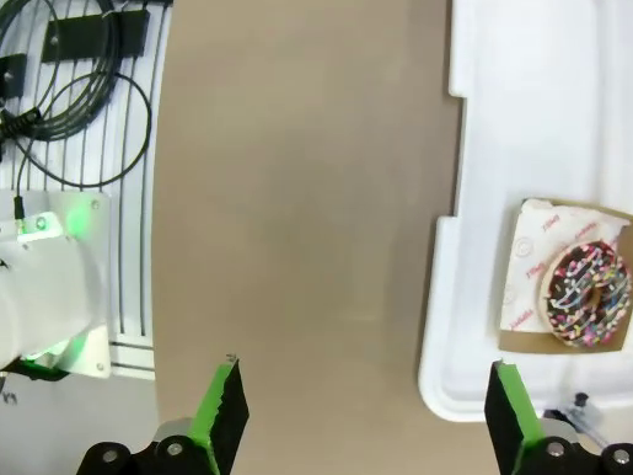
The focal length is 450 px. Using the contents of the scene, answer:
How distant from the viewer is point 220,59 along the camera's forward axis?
0.355 m

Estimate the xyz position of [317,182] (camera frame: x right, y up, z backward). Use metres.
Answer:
(0.001, 0.045, -0.366)

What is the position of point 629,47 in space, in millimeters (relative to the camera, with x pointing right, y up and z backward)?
(312, 197, -341)

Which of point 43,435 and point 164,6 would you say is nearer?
point 164,6

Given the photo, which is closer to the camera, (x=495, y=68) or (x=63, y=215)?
(x=495, y=68)

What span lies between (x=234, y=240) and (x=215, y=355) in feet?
0.343

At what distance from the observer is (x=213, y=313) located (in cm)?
37.9

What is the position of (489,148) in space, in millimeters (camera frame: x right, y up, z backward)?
(146, 77, -354)

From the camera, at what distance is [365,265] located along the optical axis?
374 millimetres

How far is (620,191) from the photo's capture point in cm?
35.8

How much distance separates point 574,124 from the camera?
0.352m

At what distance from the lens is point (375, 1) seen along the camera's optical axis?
34.8cm

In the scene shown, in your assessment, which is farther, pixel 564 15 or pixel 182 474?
pixel 564 15

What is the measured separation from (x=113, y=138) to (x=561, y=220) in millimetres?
503

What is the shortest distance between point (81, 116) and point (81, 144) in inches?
1.42

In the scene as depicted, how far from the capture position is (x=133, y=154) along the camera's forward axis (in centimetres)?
50.8

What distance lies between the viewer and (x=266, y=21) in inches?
13.83

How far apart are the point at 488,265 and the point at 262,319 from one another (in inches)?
7.93

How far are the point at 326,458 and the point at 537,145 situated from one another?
353 millimetres

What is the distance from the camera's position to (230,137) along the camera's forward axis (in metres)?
0.363

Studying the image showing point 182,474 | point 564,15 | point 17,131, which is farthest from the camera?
point 17,131

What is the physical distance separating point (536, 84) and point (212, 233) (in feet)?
1.030

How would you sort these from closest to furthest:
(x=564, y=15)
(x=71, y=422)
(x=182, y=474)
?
(x=182, y=474) → (x=564, y=15) → (x=71, y=422)
